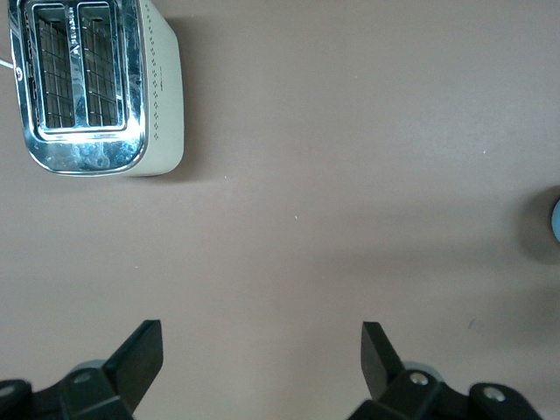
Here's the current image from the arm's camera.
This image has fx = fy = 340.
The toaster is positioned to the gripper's left.
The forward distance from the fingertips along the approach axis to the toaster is 28.1 cm.
